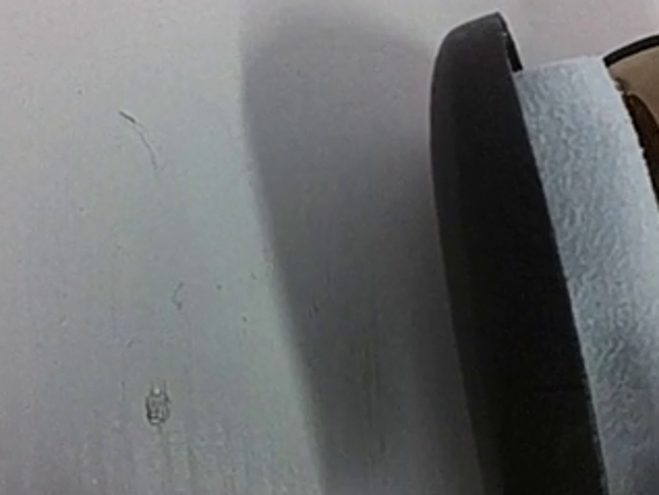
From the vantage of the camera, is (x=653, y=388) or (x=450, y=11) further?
(x=450, y=11)

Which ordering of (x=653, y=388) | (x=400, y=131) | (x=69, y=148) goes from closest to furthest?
(x=653, y=388) → (x=69, y=148) → (x=400, y=131)

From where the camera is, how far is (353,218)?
0.117 metres

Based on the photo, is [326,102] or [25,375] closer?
[25,375]

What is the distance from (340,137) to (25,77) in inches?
2.04

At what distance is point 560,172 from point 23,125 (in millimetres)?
73

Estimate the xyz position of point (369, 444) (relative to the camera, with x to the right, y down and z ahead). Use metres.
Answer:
(0.007, 0.032, 0.112)

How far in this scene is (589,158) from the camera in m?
0.073

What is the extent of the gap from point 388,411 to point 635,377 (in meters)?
0.051

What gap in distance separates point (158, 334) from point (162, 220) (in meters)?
0.017

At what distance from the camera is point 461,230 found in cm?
7.7

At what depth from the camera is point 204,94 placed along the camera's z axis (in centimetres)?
10.8

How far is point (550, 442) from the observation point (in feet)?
0.234

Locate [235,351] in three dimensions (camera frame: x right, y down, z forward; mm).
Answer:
(-14, 15, 105)

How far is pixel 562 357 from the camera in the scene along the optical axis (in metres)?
0.071

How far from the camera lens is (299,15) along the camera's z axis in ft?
0.386

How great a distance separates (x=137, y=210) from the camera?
10.1 centimetres

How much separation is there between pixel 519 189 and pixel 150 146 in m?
0.056

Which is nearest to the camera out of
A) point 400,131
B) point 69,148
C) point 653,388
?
point 653,388

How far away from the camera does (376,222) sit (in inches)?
4.67

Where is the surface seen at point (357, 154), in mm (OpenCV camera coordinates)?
(5, -16, 119)

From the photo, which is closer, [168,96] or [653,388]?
[653,388]
